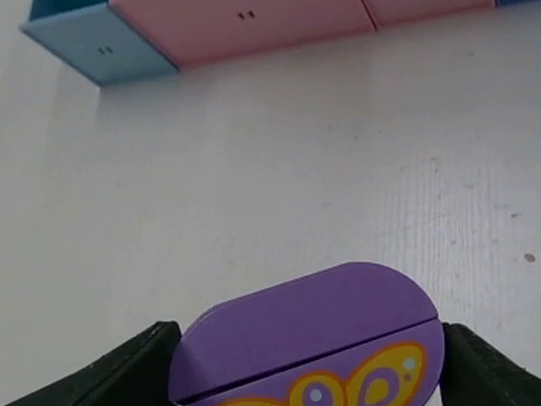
viewer distance to the surface at column 477, row 345 (millimeters): 118
the surface at column 215, row 222 distance from viewpoint (millimeters): 392
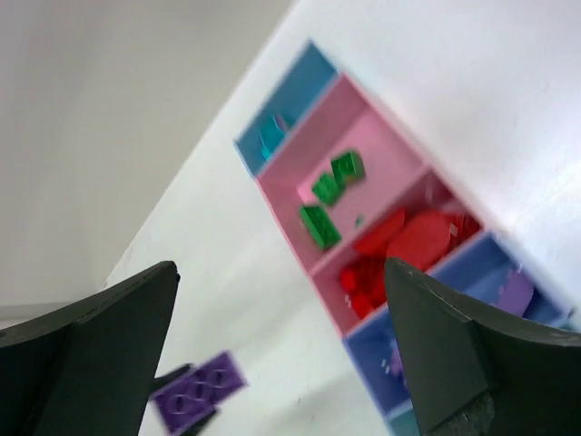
viewer distance to the surface at column 370, row 27 (millimeters): 454
the surface at column 298, row 64 distance from viewpoint (millimeters): 437
